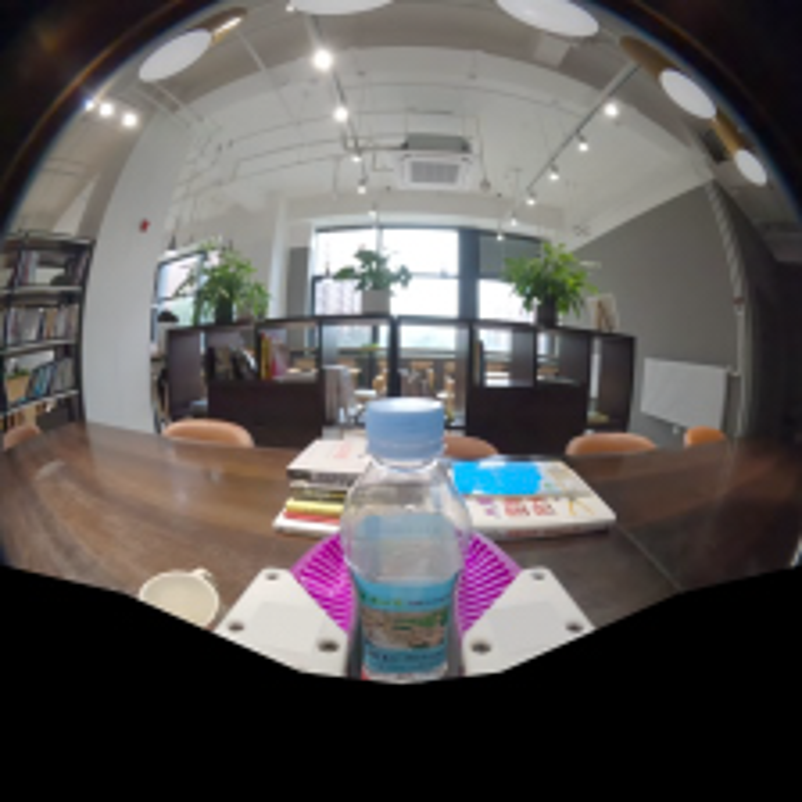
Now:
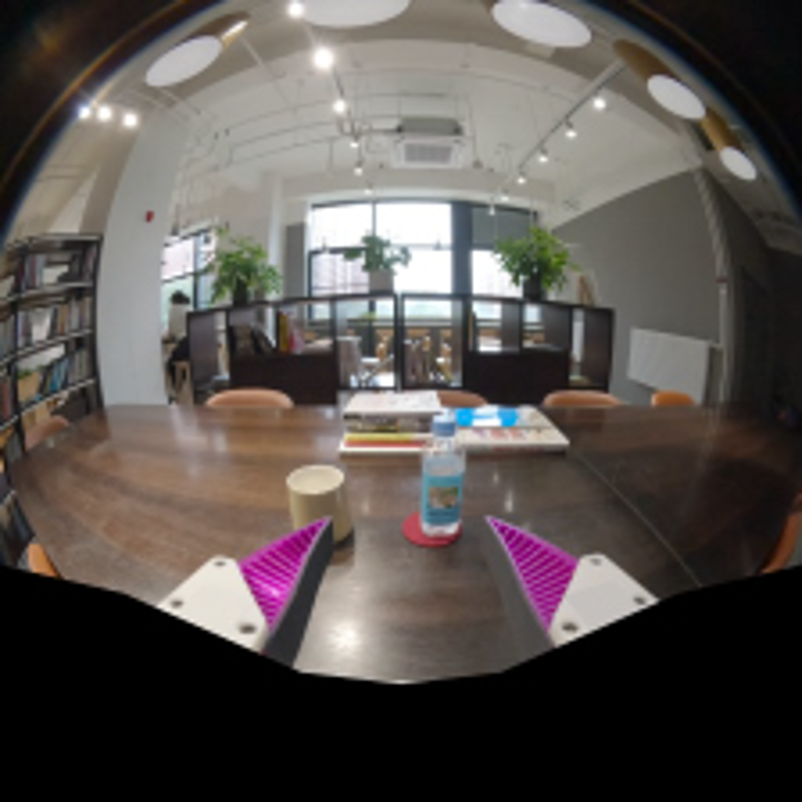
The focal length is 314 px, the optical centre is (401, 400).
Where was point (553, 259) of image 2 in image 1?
[569, 280]
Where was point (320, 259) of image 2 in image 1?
[324, 286]
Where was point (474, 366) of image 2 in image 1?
[479, 403]
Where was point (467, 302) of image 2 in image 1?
[473, 329]
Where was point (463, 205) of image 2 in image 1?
[471, 233]
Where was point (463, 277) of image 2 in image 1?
[470, 308]
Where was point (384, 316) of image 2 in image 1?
[386, 346]
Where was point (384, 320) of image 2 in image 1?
[385, 350]
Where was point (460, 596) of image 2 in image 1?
out of view
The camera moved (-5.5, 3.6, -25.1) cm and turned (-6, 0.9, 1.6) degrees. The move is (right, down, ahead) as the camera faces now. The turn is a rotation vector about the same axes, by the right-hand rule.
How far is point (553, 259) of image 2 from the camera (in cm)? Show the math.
In image 1: (569, 280)
Lens distortion: too large to triangulate
Estimated depth: about 175.2 cm
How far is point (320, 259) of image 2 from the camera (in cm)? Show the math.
In image 1: (324, 286)
Lens distortion: too large to triangulate
Estimated depth: about 591.8 cm
